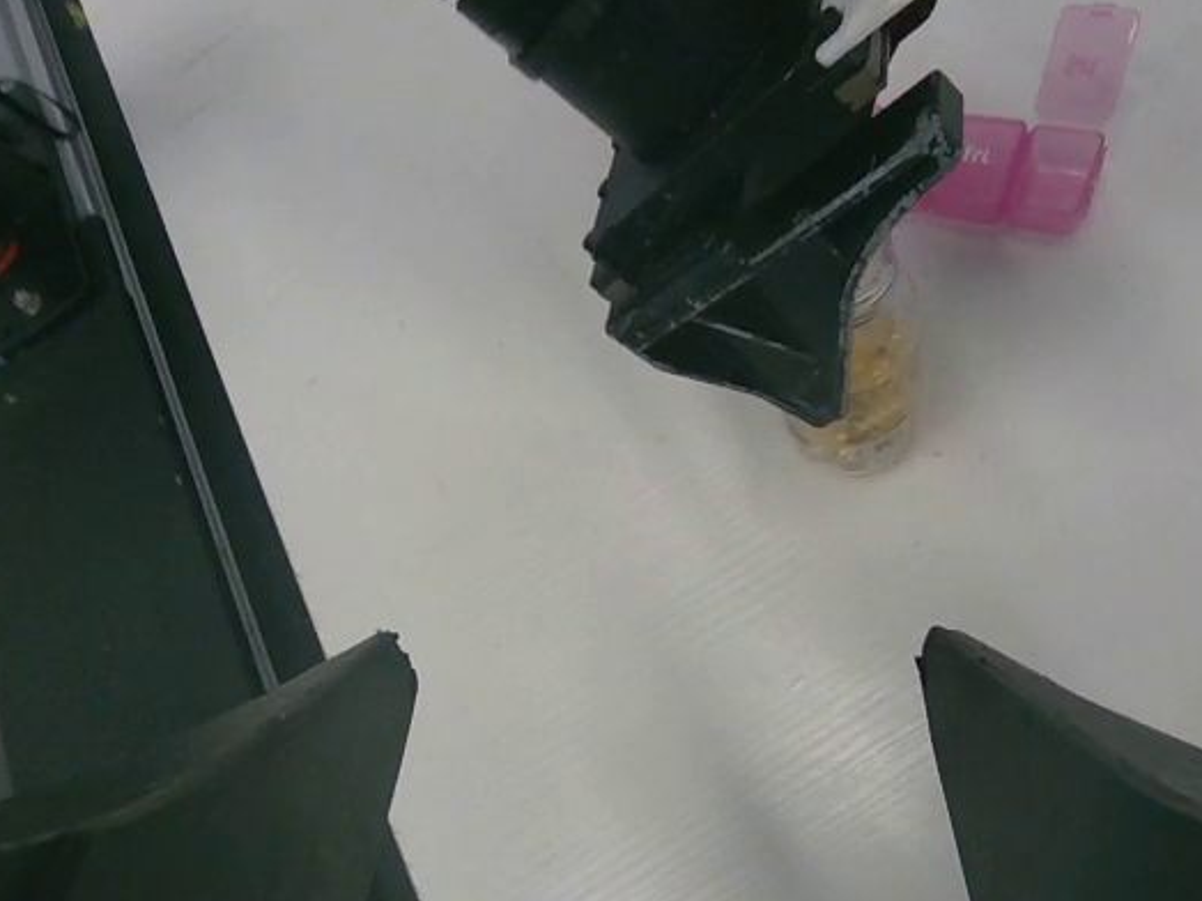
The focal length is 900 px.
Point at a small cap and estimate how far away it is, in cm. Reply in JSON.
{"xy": [1088, 67], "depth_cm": 32.9}
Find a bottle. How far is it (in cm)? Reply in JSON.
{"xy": [867, 442], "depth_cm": 32.4}
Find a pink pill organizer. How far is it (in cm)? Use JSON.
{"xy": [1021, 178], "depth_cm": 33.5}
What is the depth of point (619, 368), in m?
0.386
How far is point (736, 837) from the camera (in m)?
0.316
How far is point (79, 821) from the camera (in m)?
0.074
